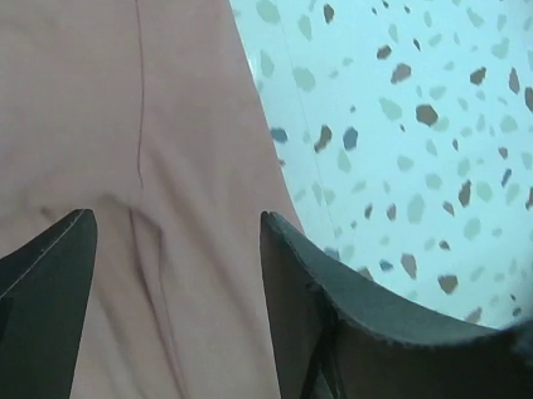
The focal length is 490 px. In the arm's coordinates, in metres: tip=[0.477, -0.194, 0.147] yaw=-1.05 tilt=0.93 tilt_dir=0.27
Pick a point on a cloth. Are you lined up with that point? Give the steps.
Cloth: at (17, 52)
Where the gripper would land if lowered vertically: (106, 192)
Error right in the picture ≈ -0.050 m
Error up in the picture ≈ 0.076 m
Picture right, in the arm's axes = (cos(yaw), sin(yaw)) = (cos(-1.05), sin(-1.05)) = (0.498, -0.867)
Picture up, in the arm's axes = (-sin(yaw), cos(yaw)) = (0.867, 0.498)
Move = error right * picture right + error up * picture up = -0.050 * (0.498, -0.867) + 0.076 * (0.867, 0.498) = (0.041, 0.081) m
New position = tip + move = (0.477, -0.194) + (0.041, 0.081) = (0.518, -0.113) m
Distance to move = sqrt(0.041^2 + 0.081^2) = 0.091 m
Lined up (within 0.02 m)? 0.091 >= 0.02, so no
